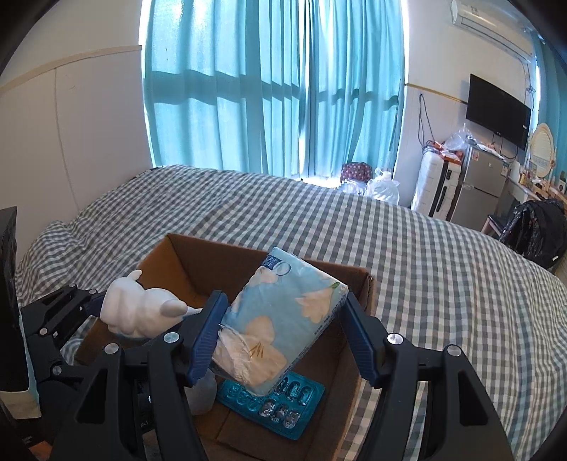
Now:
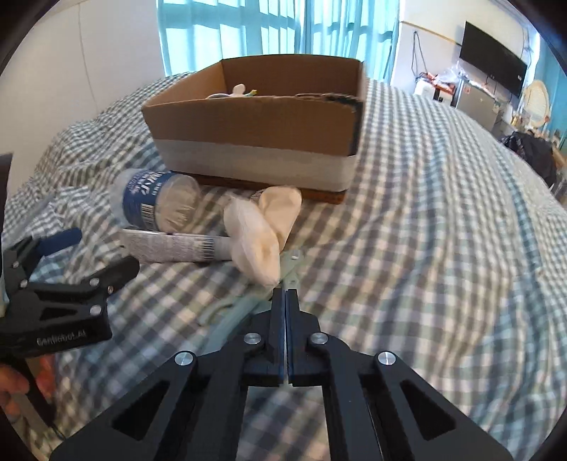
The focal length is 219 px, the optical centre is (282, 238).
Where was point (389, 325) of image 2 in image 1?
out of view
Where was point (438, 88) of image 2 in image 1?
[446, 159]
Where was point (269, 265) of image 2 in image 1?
out of view
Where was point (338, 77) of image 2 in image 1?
hidden
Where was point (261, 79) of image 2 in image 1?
[223, 275]
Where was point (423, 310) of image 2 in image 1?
out of view
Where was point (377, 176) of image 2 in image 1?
[355, 435]
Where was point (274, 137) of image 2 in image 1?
out of view
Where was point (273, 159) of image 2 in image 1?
out of view
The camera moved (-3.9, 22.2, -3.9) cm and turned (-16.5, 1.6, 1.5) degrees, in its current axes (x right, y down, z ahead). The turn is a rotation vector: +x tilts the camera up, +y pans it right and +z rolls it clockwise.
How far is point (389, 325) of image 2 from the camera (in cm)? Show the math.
Same point in image 1: out of view, so can't triangulate
Depth ≈ 13.0 cm
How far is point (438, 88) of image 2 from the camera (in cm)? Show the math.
Same point in image 1: (446, 159)
Lens distortion: too large to triangulate
Depth ≈ 102.2 cm
